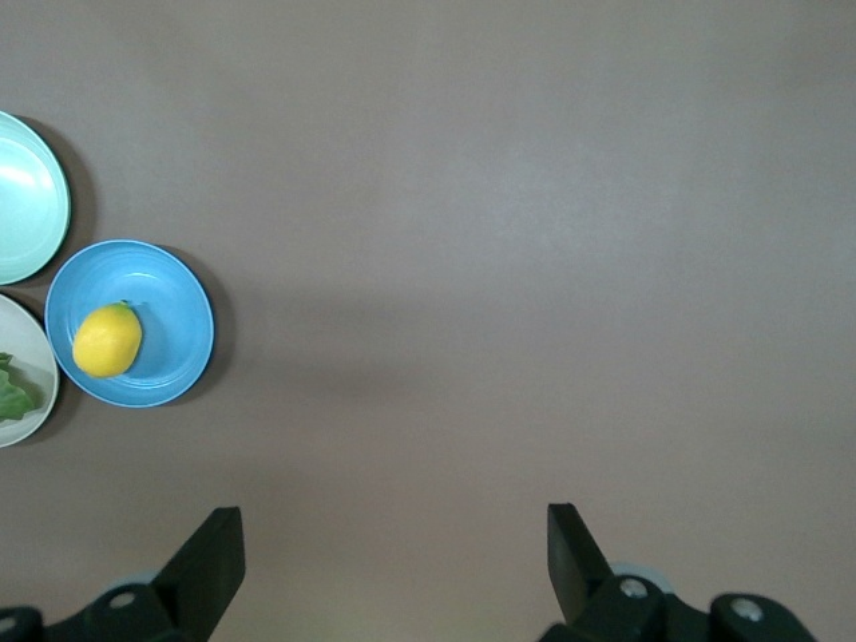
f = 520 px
Q1. Which side edge of the image, left or right, would the lemon reach if pushed sideways along the longest route out?
A1. right

Q2. Would you advise leaving a bigger empty area for the blue plate at pixel column 175, row 313 than for the lemon on a desk?
A2. yes

